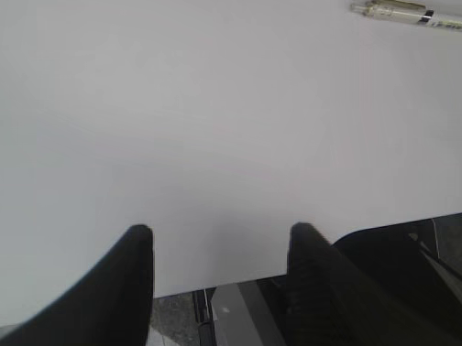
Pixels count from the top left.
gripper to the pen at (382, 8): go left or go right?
Right
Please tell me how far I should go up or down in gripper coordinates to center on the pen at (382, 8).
Up 4.1 cm
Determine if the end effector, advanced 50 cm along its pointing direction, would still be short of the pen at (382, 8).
No
